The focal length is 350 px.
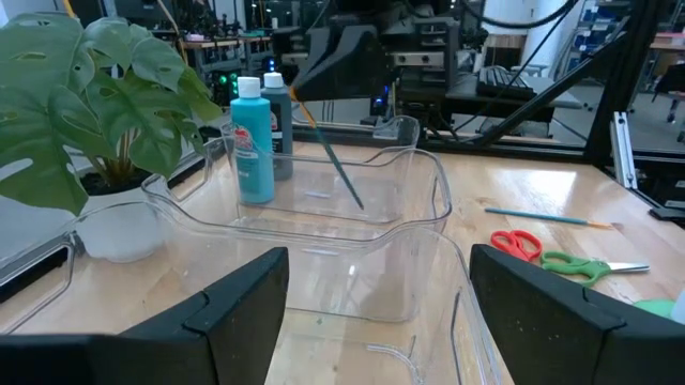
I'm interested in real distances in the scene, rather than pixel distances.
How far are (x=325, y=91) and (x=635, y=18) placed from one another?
2.093 ft

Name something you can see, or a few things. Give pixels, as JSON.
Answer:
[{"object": "thin brush", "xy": [333, 158]}]

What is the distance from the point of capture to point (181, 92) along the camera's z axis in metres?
0.303

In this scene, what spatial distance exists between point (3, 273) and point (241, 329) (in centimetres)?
38.9

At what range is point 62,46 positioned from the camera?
249 mm

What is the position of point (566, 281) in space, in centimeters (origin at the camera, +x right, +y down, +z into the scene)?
(5.0, 1.9, 7.7)

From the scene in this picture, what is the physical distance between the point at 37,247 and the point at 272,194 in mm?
257

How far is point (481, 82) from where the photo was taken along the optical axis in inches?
40.62

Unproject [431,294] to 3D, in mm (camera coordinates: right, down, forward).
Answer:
(85, 97, 339)

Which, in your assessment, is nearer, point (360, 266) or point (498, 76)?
point (360, 266)

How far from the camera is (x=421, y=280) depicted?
0.297 meters

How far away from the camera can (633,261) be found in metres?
0.392

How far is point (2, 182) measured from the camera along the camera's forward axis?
9.32 inches

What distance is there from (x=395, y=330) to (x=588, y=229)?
32.8cm

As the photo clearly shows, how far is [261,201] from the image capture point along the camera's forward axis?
0.482 meters

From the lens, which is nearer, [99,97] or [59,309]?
[99,97]

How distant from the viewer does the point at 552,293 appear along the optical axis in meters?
0.071

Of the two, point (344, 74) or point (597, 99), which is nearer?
point (344, 74)
